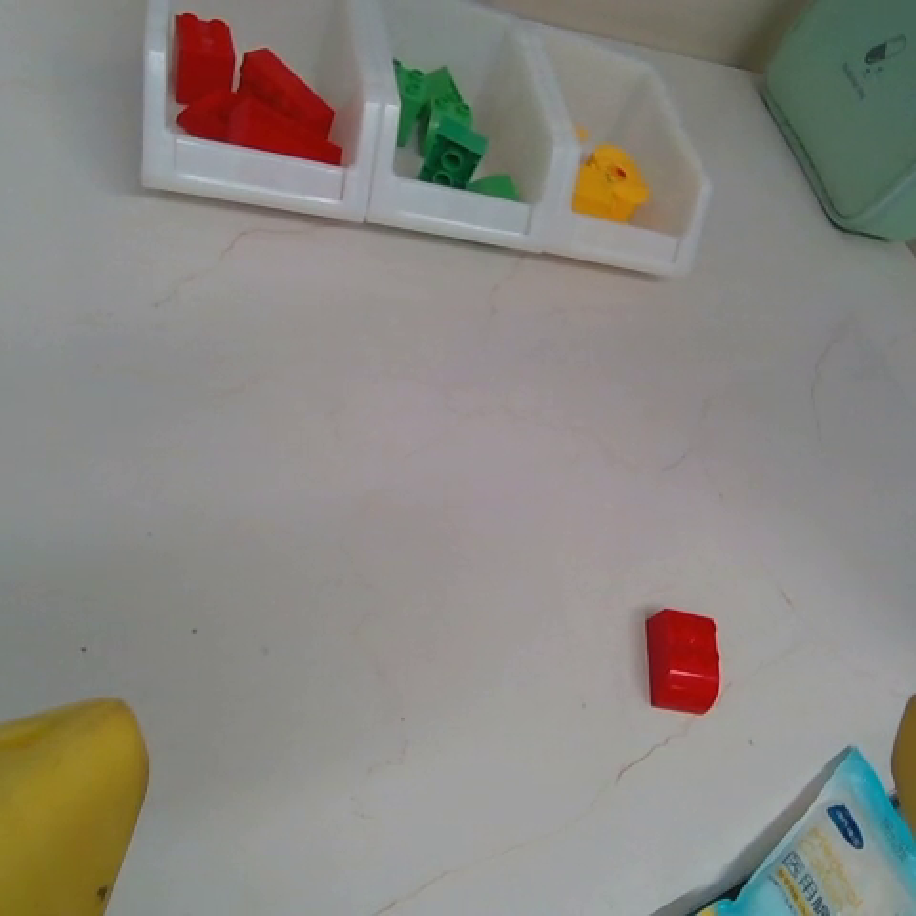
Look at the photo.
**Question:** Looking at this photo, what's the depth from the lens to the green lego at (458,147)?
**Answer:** 471 millimetres or so.

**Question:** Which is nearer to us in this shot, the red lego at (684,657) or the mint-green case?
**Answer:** That's the red lego.

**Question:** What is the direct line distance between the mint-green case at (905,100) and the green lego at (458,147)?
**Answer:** Estimated: 466 millimetres.

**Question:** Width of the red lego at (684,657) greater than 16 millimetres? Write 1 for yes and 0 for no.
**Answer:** 1

